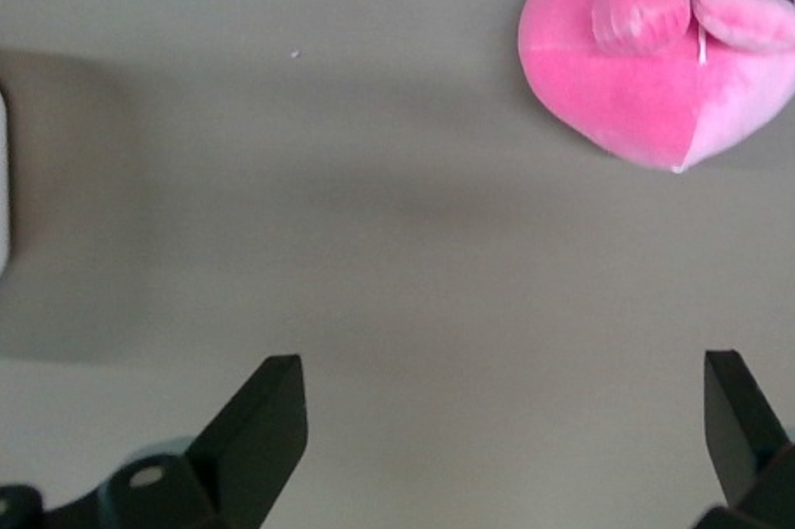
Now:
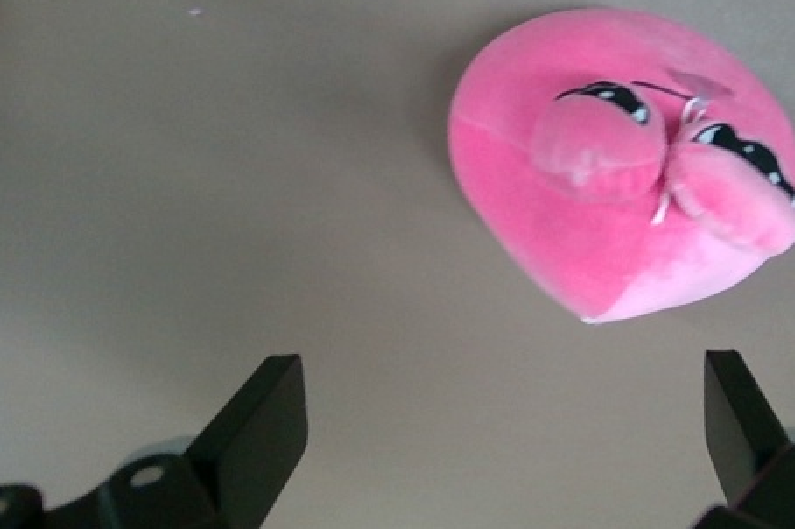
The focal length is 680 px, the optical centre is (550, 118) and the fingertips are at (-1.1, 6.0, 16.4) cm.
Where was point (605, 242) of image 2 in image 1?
[669, 91]
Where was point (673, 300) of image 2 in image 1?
[736, 122]
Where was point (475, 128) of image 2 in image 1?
[543, 51]
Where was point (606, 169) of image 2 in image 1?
[652, 16]
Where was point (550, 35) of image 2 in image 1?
out of view
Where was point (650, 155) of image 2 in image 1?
out of view
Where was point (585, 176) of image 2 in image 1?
[639, 27]
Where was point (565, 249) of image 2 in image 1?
[642, 111]
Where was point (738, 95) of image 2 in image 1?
out of view
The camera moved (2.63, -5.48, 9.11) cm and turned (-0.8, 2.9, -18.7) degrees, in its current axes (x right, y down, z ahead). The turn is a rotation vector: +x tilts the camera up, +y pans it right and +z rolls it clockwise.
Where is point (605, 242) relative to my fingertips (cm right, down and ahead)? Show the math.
In image 1: (669, 91)
Lens distortion: small
Without the rotation = (669, 91) rotated by (0.8, -2.9, 18.7) degrees = (638, 116)
Parallax in y = 116 − 242 = -126 px
Pixels from centre = 116 − 118 = -2 px
Depth = (focal length × move down − pixels from centre × move ahead) / parallax = (680 × (-5.48) − (-2) × 9.11) / (-126) = (-3726.4 − (-18.22)) / (-126) = -3708.18 / (-126) = 29.4 cm
Right of the camera = (x − centre x) × depth / focal length = (605 − 550) × 29.4 / 680 = 2.4 cm
Down from the camera = (y − centre y) × depth / focal length = (242 − 118) × 29.4 / 680 = 5.4 cm
From the fingertips = (right, down, depth) − fingertips = (2.4, 5.4, 29.4) − (-1.1, 6.0, 16.4) = (3.5, -0.6, 13.0) cm
Would the fingertips close on that exact spot? no
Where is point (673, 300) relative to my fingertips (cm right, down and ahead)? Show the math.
In image 1: (736, 122)
Lens distortion: small
Without the rotation = (736, 122) rotated by (0.8, -2.9, 18.7) degrees = (691, 166)
Parallax in y = 166 − 300 = -134 px
Pixels from centre = 166 − 118 = 48 px
Depth = (focal length × move down − pixels from centre × move ahead) / parallax = (680 × (-5.48) − 48 × 9.11) / (-134) = (-3726.4 − 437.28) / (-134) = -4163.68 / (-134) = 31.1 cm
Right of the camera = (x − centre x) × depth / focal length = (673 − 550) × 31.1 / 680 = 5.6 cm
Down from the camera = (y − centre y) × depth / focal length = (300 − 118) × 31.1 / 680 = 8.3 cm
From the fingertips = (right, down, depth) − fingertips = (5.6, 8.3, 31.1) − (-1.1, 6.0, 16.4) = (6.7, 2.3, 14.7) cm
Would the fingertips close on that exact spot? no
